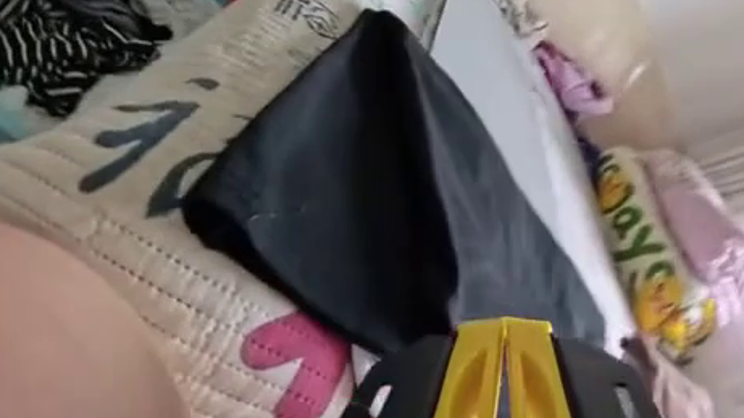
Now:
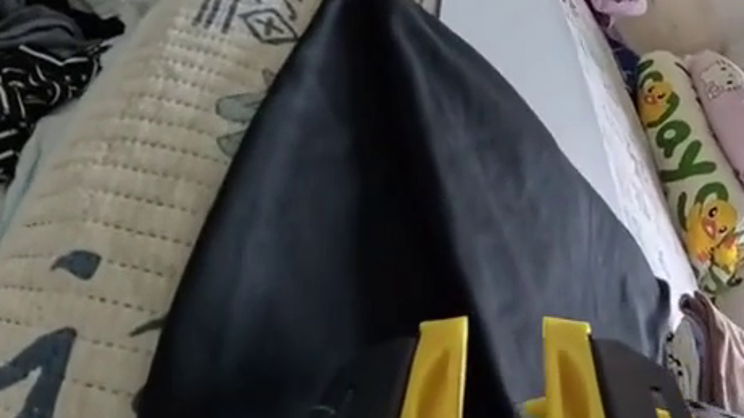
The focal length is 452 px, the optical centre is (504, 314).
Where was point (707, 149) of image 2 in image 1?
[658, 232]
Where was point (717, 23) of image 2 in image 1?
[674, 128]
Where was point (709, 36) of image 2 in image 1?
[666, 138]
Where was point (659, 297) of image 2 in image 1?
[595, 320]
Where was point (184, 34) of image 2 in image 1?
[268, 15]
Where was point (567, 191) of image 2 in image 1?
[514, 199]
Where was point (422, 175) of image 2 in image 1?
[408, 130]
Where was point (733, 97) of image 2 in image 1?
[684, 188]
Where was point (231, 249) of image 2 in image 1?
[296, 107]
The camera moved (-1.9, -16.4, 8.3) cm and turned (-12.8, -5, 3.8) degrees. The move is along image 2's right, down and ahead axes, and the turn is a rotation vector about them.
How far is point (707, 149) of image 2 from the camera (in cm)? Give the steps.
Match in image 1: (658, 232)
Lens distortion: too large to triangulate
Estimated depth: about 173.7 cm
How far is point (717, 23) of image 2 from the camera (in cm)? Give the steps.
Match in image 1: (674, 128)
Lens distortion: too large to triangulate
Estimated depth: about 239.5 cm
